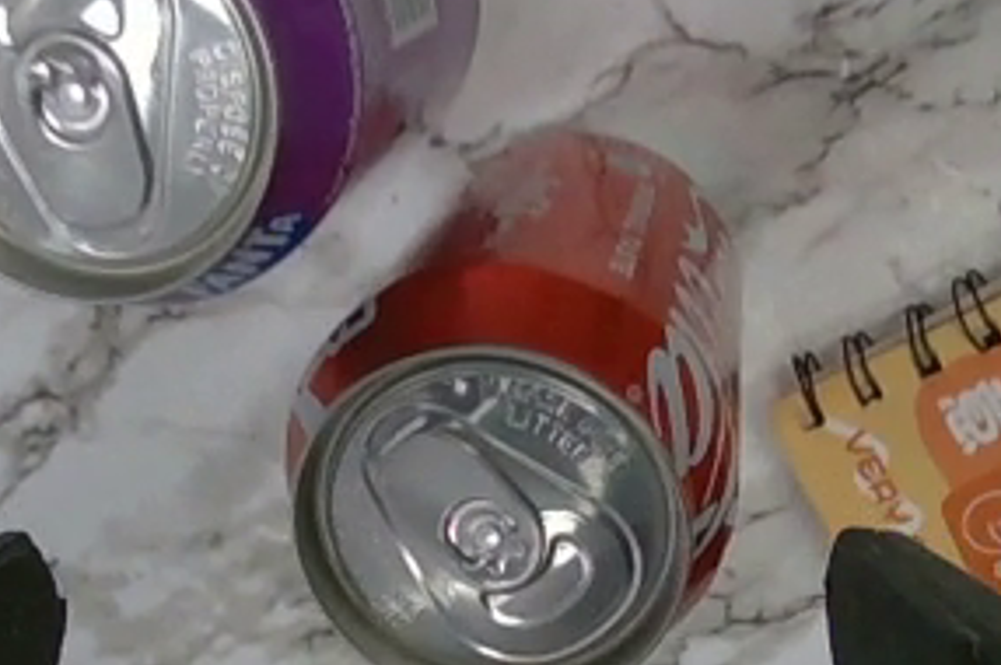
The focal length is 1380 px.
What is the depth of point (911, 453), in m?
0.277
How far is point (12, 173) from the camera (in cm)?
17.5
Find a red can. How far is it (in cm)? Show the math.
Location: (519, 421)
Edge pixels: (292, 420), (736, 420)
Size in pixels = 736 − 292 = 444 px
Physical size ≈ 6.1 cm
Depth = focal length × physical size ÷ size in pixels = 1380 × 6.1 ÷ 444 = 19.0 cm
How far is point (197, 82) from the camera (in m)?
0.167
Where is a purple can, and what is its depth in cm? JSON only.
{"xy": [155, 29], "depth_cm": 16.5}
